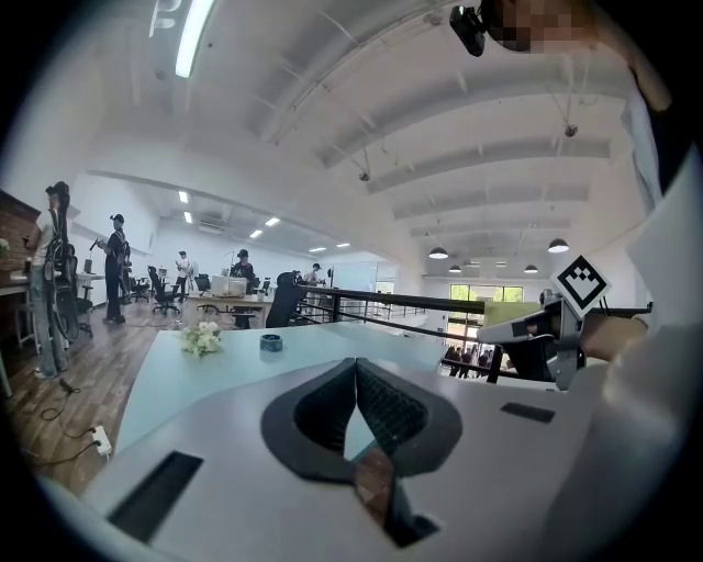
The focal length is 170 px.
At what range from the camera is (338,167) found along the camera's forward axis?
3.174 meters

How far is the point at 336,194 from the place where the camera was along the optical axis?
135.20 inches

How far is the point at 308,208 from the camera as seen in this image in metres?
2.936

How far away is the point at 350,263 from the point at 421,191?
10.444ft

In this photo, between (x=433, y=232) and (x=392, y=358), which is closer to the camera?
(x=392, y=358)

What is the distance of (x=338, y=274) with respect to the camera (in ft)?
18.997

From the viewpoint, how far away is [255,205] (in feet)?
7.278

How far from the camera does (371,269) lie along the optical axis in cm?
531.7

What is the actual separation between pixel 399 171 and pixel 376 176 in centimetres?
55.0

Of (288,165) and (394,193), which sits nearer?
(288,165)

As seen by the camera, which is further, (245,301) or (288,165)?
(288,165)

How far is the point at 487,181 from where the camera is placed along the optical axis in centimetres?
287.1

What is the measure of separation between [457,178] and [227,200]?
454.5 cm

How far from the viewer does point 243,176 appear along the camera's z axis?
2014 mm

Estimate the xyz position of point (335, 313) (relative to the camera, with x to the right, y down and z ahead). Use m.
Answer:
(-0.169, 0.345, 1.658)

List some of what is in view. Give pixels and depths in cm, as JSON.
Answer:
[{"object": "tape", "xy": [270, 343], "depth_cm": 55.8}]

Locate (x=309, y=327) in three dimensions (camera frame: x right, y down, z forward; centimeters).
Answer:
(-27.3, 30.6, 101.0)

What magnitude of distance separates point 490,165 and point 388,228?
324.2cm
